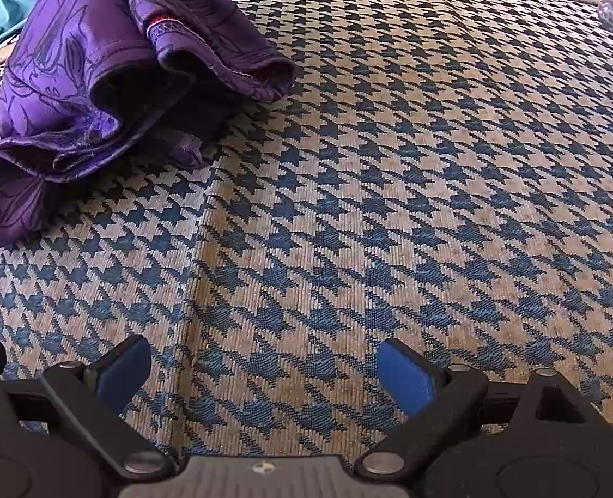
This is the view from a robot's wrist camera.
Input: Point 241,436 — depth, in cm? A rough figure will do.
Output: approximately 15 cm
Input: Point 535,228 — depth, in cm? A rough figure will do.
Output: approximately 19 cm
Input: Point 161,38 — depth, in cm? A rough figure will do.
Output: approximately 16 cm
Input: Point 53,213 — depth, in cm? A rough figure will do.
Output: approximately 24 cm
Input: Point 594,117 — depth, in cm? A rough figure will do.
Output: approximately 24 cm
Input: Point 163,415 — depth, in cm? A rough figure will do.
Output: approximately 15 cm
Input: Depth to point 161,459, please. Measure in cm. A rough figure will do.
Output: approximately 5 cm
